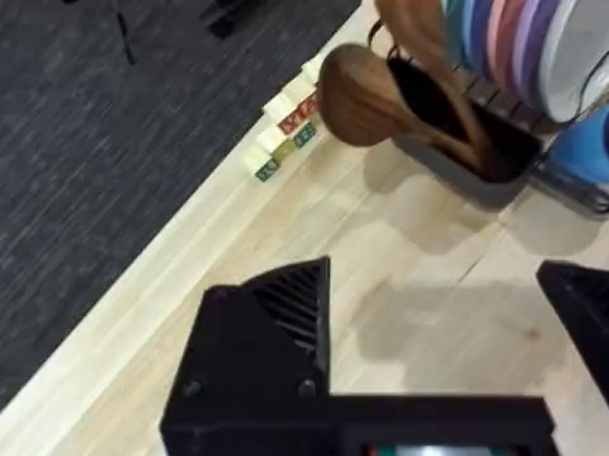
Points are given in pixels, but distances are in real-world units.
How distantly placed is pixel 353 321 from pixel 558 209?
0.785 feet

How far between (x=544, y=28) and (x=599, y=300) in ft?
0.96

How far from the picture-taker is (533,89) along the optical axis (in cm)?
40.1

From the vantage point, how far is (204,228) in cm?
56.8

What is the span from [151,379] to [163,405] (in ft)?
0.11

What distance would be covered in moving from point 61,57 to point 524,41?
78.21 inches

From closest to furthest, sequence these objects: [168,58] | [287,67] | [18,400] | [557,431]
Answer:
[557,431], [18,400], [287,67], [168,58]

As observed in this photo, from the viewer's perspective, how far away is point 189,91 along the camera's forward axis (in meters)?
1.69

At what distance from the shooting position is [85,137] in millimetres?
1772

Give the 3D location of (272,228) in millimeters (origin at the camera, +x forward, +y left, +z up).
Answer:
(542, 37, -1)

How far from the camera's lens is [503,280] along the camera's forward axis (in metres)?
0.45

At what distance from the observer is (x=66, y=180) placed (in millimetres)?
1748

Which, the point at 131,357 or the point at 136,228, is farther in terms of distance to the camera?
the point at 136,228

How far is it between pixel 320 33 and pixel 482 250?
4.397 ft

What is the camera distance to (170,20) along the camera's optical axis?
5.882 feet

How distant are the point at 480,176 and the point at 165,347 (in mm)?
393

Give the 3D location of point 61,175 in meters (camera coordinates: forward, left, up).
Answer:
(1.761, 0.892, 0.193)

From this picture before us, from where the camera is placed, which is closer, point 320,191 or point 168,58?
point 320,191

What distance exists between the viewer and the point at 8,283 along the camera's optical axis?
171.4cm

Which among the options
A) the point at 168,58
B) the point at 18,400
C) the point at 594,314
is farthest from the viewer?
the point at 168,58

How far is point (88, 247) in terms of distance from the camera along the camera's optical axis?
1.66 metres

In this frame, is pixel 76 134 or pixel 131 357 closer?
pixel 131 357

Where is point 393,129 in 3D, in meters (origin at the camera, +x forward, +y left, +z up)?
(0.347, -0.068, 0.074)
